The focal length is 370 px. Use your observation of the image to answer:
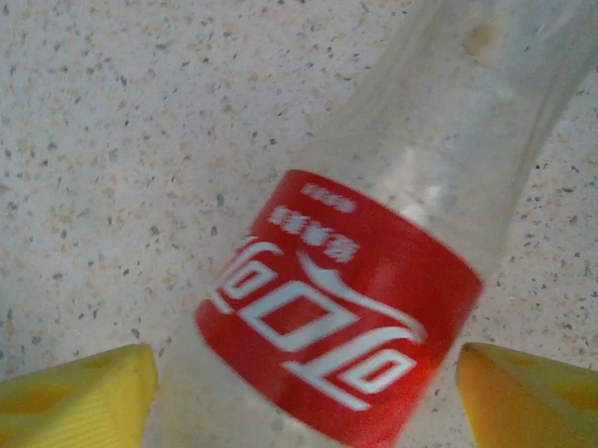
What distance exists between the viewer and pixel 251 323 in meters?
0.07

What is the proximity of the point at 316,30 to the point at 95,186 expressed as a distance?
0.10 m

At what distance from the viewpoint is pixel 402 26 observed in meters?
0.14

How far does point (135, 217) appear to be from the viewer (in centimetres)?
13.5

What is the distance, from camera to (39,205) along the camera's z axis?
13.6 cm

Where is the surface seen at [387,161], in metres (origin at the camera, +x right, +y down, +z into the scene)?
(0.019, -0.014, 0.080)

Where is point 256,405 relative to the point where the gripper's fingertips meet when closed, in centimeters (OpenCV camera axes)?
(-1.0, 0.1, -2.1)

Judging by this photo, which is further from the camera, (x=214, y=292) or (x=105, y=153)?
(x=105, y=153)

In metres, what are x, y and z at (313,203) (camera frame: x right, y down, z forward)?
(0.003, -0.005, 0.079)

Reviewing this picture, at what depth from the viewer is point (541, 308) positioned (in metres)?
0.13

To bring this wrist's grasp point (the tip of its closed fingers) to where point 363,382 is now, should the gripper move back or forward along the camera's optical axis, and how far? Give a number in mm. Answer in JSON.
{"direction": "back", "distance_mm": 21}

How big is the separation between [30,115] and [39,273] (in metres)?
0.06

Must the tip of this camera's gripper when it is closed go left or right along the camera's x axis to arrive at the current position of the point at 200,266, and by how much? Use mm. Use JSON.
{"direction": "left", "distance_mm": 38}

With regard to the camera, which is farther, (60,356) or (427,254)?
(60,356)

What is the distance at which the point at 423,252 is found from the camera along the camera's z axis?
0.243 feet

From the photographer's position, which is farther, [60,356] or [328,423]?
[60,356]

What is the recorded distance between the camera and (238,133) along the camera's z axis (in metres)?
0.14

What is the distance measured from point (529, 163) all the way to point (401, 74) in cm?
6.0

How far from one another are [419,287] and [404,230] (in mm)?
12

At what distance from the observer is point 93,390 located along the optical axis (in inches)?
2.69

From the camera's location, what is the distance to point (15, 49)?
0.467 ft

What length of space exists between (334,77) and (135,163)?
84 mm

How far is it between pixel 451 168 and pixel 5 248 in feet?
0.56

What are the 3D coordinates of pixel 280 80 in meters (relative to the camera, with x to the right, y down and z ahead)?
(-0.008, -0.057, 0.142)

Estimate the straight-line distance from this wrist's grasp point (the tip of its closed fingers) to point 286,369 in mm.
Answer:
23
